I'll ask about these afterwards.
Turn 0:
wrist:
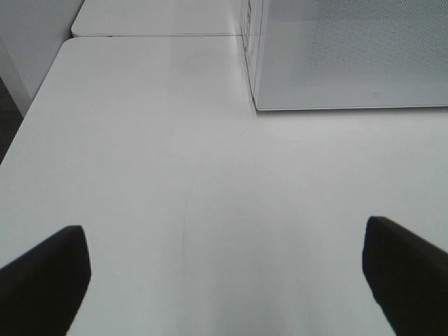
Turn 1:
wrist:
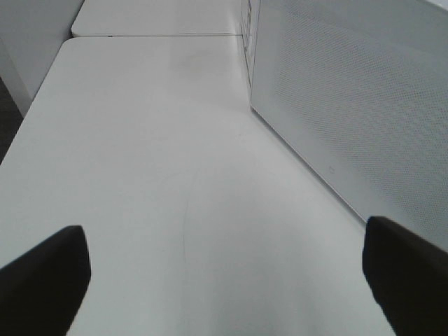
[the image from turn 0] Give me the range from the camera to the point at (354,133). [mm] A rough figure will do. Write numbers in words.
five hundred six millimetres
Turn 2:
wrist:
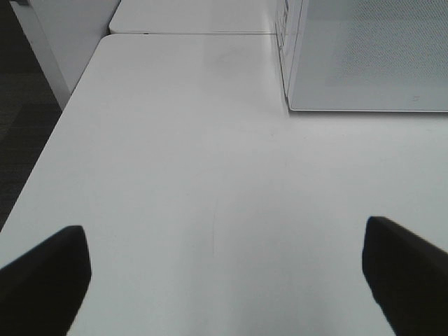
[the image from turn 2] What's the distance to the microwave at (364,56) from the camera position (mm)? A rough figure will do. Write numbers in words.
four hundred fifty-four millimetres
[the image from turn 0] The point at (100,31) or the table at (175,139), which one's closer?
the table at (175,139)
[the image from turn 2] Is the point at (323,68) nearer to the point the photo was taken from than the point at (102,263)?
no
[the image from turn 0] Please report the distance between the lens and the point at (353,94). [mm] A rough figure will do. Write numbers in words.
five hundred eleven millimetres
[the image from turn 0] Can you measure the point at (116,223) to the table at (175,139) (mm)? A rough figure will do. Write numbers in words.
one hundred forty-nine millimetres
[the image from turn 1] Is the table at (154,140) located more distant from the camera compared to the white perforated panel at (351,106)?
yes
